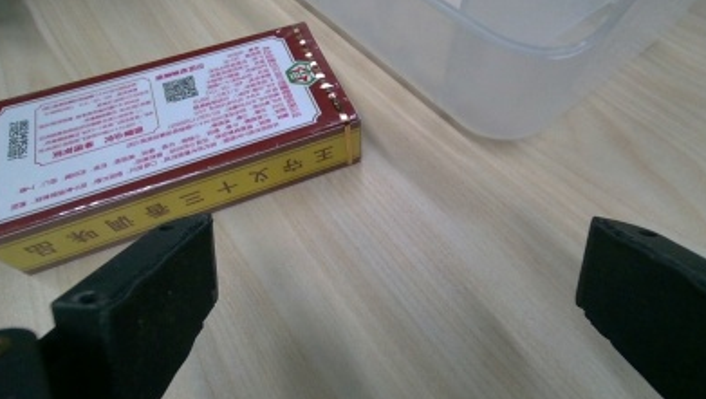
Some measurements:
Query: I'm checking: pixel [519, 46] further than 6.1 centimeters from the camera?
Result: Yes.
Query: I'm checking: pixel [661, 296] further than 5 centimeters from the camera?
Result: Yes.
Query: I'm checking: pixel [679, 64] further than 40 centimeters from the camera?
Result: No.
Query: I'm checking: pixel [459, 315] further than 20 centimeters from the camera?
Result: No.
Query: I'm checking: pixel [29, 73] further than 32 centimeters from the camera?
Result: No.
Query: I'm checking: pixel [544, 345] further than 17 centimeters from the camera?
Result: No.
